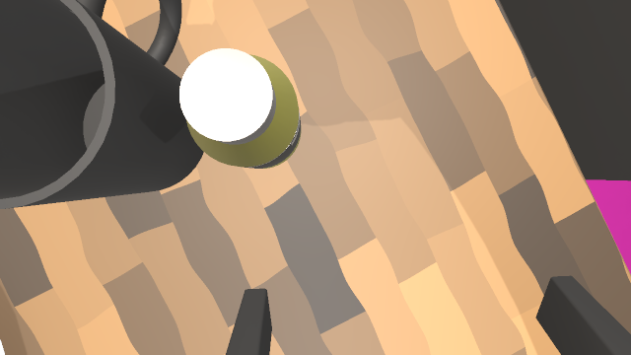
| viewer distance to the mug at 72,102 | 0.190 m |
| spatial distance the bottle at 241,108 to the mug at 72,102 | 0.128 m |
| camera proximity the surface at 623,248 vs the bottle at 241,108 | The bottle at 241,108 |
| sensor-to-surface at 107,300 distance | 0.208 m |
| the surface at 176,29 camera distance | 0.180 m |
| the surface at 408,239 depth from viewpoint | 0.212 m |
